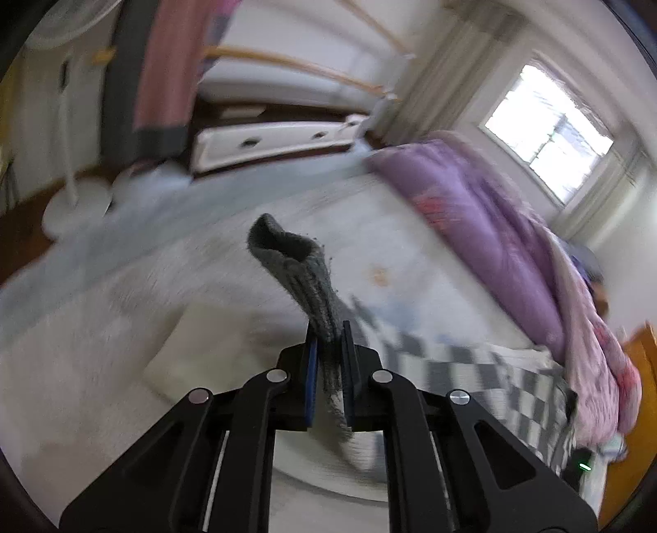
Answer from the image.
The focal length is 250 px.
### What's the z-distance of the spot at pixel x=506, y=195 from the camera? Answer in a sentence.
The spot at pixel x=506, y=195 lies at roughly 74.4 centimetres from the camera.

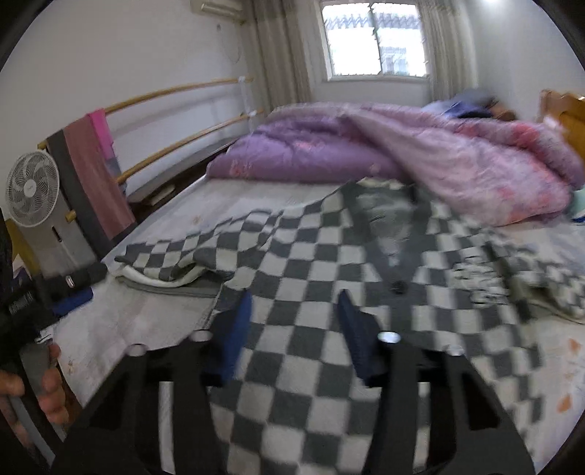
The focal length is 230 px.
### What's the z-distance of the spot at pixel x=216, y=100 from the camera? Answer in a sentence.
The spot at pixel x=216, y=100 lies at roughly 213.5 centimetres from the camera.

